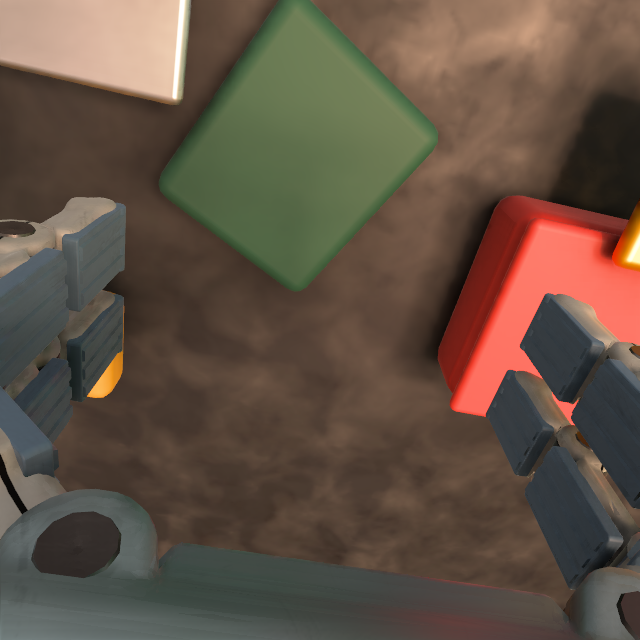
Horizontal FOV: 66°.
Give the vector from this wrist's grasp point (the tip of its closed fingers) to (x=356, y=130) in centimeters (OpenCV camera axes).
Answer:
(1.7, -10.1, 11.2)

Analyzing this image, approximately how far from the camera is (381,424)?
1.313ft

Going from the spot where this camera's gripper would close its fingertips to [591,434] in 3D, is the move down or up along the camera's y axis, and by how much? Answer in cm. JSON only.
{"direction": "down", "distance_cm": 2.6}

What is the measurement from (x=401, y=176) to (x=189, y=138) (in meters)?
0.12

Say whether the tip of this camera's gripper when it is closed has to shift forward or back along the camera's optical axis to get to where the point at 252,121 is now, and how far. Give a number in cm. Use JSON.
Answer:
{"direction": "forward", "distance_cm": 11.0}

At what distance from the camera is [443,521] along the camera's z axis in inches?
18.02

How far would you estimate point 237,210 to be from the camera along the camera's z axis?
283 mm

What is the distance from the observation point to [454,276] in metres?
0.34

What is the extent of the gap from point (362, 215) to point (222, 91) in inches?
3.93

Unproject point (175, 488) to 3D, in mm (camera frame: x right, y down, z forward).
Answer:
(-130, 151, 439)

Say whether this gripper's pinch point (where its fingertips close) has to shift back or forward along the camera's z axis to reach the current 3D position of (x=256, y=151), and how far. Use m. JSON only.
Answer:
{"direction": "forward", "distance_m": 0.118}

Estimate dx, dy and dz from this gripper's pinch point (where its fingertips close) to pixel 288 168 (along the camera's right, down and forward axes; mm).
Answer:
(-19, -84, 122)

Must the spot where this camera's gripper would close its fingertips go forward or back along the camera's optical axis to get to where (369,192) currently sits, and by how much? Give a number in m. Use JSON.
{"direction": "forward", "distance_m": 0.128}

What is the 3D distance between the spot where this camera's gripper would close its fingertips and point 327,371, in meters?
0.23

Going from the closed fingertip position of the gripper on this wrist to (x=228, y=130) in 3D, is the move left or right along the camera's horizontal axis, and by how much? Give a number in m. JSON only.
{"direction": "left", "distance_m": 0.051}

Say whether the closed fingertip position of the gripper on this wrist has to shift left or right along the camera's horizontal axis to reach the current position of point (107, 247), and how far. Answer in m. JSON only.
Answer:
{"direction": "left", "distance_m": 0.056}

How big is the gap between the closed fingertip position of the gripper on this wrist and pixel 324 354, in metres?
0.22

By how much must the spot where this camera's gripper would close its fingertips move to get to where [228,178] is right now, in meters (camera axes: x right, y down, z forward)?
(-0.053, -0.079, 0.125)

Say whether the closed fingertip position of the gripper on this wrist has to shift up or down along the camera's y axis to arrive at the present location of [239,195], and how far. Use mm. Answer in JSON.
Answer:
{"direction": "up", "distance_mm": 71}

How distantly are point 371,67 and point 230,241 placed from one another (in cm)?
12.2
